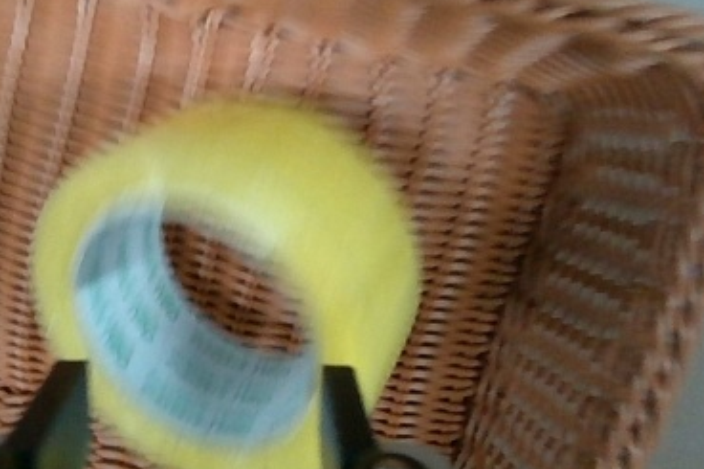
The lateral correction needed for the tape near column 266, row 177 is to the right.
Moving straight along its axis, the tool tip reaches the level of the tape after 1.9 inches.
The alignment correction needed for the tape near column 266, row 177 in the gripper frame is 0.6 inches to the right and 2.0 inches up.
